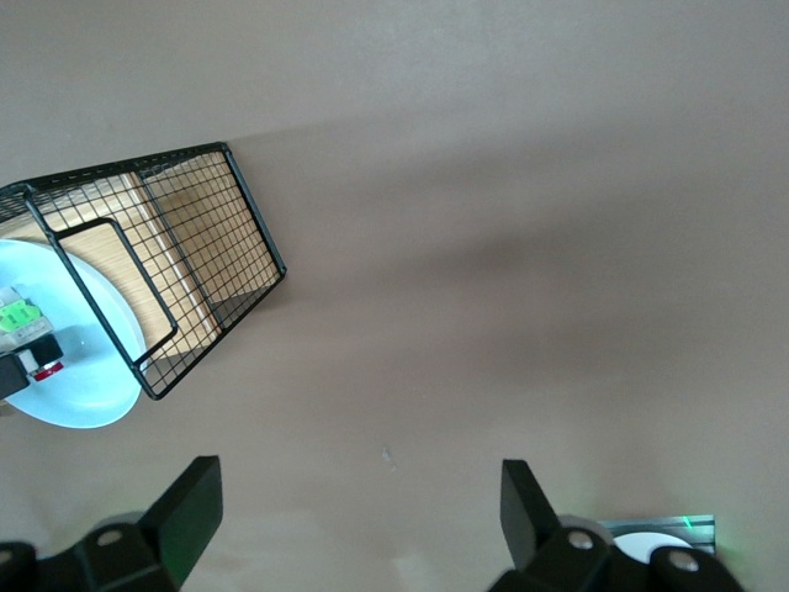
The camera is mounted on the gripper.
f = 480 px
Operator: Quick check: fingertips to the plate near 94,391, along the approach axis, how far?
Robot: About 28.2 centimeters.
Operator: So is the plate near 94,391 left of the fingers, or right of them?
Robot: Left.
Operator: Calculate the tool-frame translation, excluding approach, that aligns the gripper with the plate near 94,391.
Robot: Left: 27.4 centimeters / down: 6.2 centimeters.
